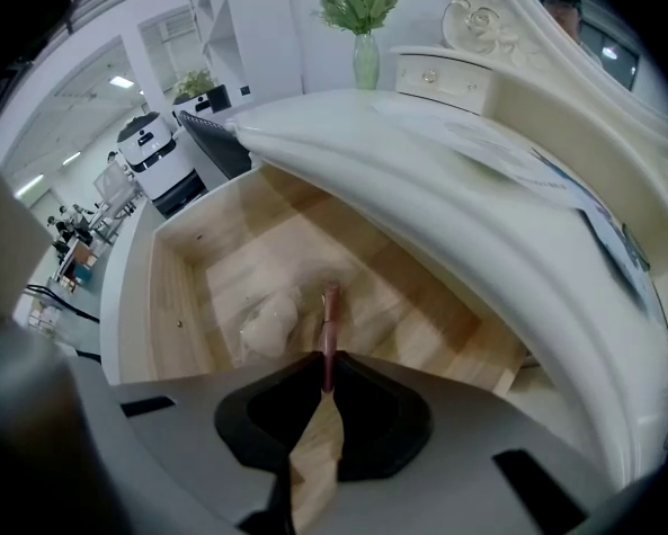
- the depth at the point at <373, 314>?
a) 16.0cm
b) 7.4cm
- a
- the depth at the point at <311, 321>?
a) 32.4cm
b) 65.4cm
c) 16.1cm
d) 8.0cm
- c
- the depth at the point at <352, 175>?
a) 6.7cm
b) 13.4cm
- a
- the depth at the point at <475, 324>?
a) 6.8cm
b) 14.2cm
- b
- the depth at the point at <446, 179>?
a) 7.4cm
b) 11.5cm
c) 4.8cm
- c
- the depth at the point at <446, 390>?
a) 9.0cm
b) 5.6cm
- b
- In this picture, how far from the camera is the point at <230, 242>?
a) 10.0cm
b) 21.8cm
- b
